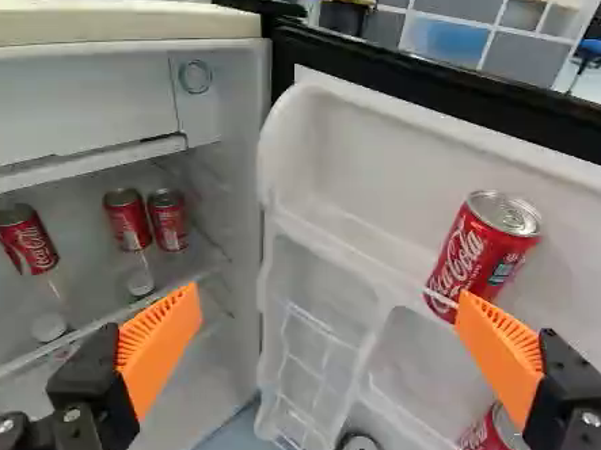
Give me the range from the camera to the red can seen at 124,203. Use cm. 52.1
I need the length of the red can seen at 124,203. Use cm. 11.1
